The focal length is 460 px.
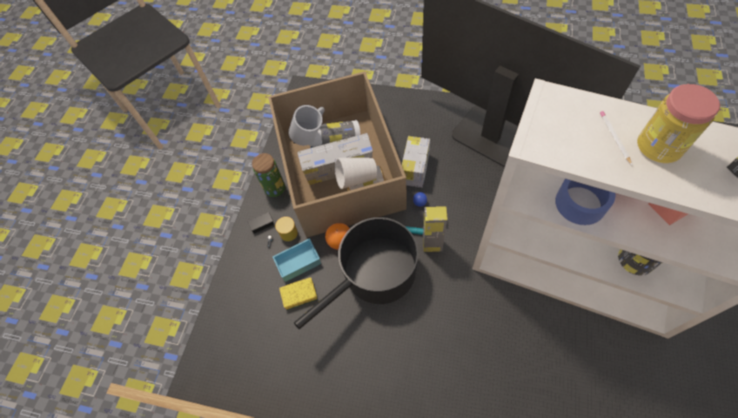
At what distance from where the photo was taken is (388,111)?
1.535 meters

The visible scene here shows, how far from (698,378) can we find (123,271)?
2166 millimetres

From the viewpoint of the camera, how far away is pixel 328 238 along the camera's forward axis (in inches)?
49.76

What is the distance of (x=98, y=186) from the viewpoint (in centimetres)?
237.2

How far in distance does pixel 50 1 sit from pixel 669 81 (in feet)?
9.859

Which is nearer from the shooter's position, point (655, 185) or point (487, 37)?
point (655, 185)

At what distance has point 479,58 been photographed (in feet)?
4.103

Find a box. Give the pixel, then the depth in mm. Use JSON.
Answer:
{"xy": [416, 160], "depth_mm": 1337}

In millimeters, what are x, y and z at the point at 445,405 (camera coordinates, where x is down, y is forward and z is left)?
(460, 1090, -179)

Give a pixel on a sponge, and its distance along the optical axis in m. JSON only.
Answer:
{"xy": [298, 293], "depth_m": 1.224}

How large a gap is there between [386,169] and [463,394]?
668 millimetres

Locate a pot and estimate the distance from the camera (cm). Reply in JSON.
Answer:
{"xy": [372, 265], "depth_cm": 127.1}

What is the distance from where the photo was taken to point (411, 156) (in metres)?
1.346

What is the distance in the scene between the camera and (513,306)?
3.907 feet

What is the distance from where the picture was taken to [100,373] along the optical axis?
1911mm

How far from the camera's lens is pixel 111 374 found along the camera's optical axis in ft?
6.252

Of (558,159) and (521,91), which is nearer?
(558,159)

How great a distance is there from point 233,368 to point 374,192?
1.873ft

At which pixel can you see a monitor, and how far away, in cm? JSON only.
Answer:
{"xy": [506, 67], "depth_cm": 121.2}

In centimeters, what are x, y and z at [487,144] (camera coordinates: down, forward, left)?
(-19.7, 142.9, -36.5)

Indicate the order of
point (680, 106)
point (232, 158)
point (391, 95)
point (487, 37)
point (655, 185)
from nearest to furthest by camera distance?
1. point (680, 106)
2. point (655, 185)
3. point (487, 37)
4. point (391, 95)
5. point (232, 158)
